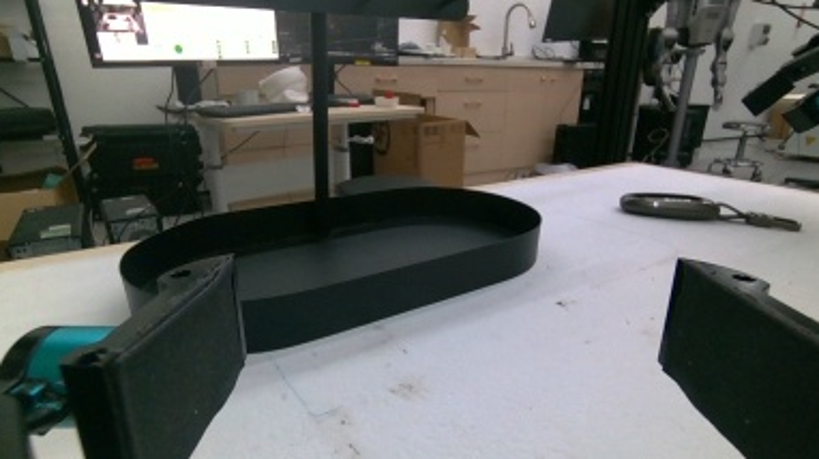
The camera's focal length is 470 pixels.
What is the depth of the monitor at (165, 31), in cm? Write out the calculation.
True size ≈ 58.3 cm
Edge pixels: (84, 31), (275, 31)
Size in the image = 275 - 84 = 191 px
Distance from the camera = focal length × true size / size in the image = 470 × 58.3 / 191 = 143.5 cm
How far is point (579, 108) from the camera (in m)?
3.205
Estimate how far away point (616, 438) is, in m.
0.184
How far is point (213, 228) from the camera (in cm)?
34.8
